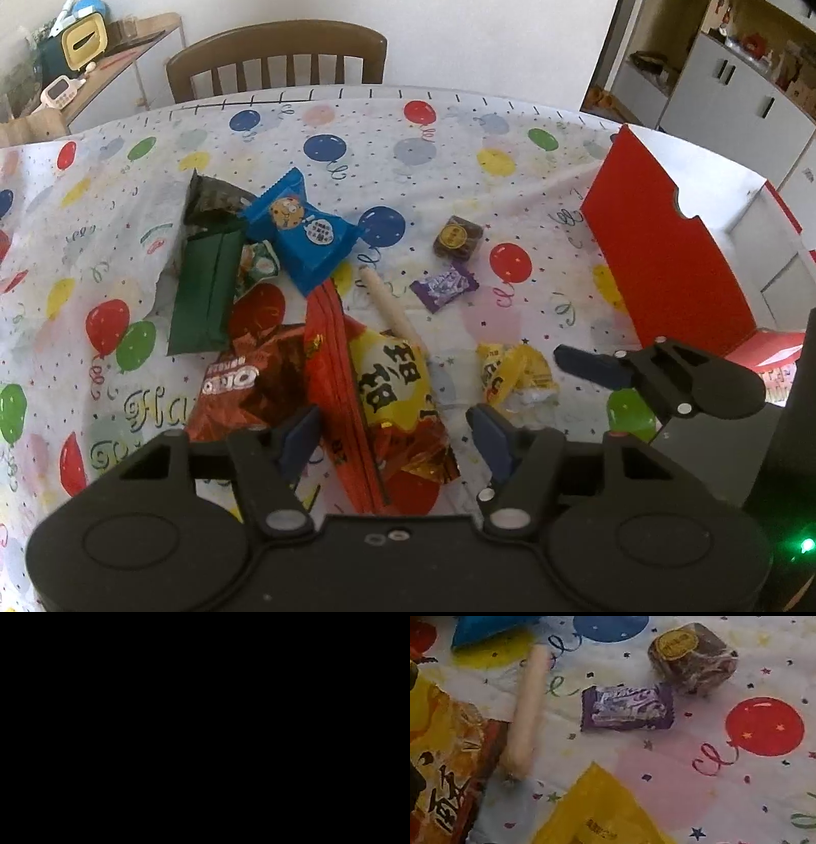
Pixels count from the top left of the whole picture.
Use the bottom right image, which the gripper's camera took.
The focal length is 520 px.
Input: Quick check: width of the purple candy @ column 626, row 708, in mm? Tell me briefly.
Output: Roughly 20 millimetres.
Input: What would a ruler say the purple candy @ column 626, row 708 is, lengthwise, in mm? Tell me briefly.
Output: My estimate is 40 millimetres.
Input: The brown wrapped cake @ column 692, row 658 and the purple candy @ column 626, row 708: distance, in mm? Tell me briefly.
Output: Close to 37 millimetres.
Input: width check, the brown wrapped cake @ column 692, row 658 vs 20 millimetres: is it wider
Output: Yep
